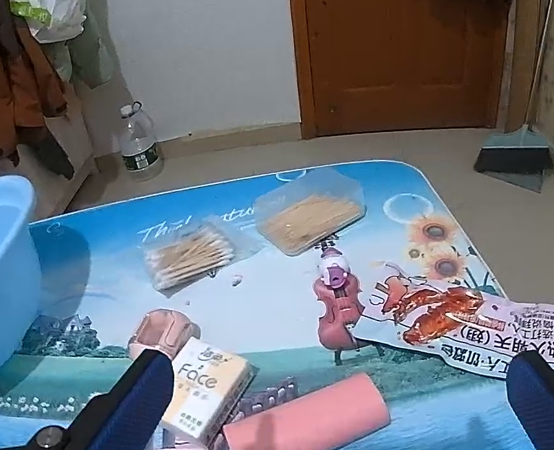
**Would the spot at pixel x=43, y=257 be more than 0.93 m from the camera in this shot? Format: JSON**
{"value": false}

**Would the spot at pixel x=457, y=41 be more than 1 m from the camera in this shot? Format: JSON**
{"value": true}

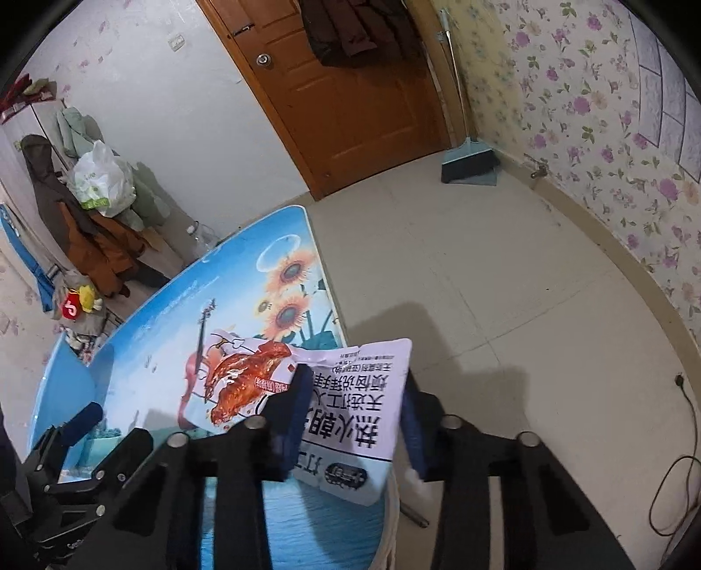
**Would the spot at pixel x=277, y=105 be more than 2.6 m from the camera in this shot? Format: JSON**
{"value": false}

**Would the spot at pixel x=203, y=408 be more than 0.087 m from the camera in this shot? Format: JSON**
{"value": true}

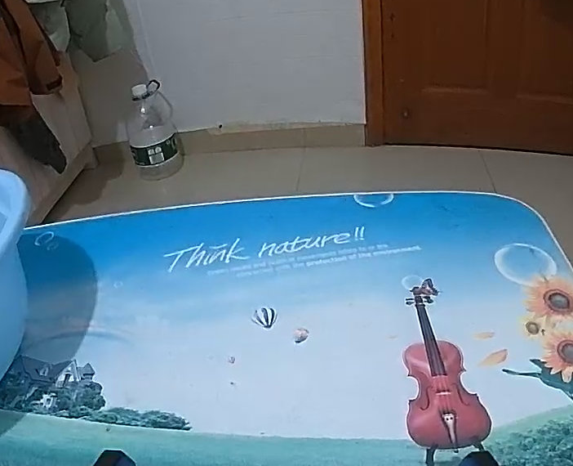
**Would the spot at pixel x=177, y=356 be more than 0.6 m from the camera in this shot? Format: JSON**
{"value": false}

**Would the spot at pixel x=269, y=108 be more than 3 m from the camera in this shot? Format: JSON**
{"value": false}

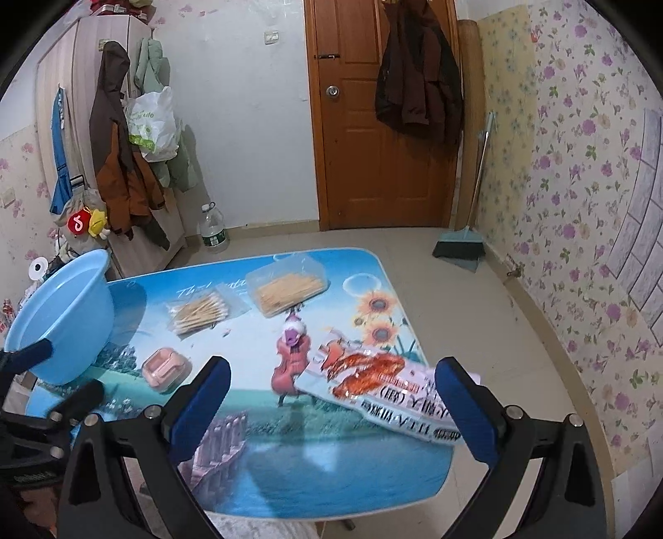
**Would the spot at pixel x=364, y=126 be more than 3 m from the camera in this shot? Format: JSON**
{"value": false}

**Would the spot at pixel x=351, y=115 be more than 0.95 m from the camera in this shot? Format: JSON**
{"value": true}

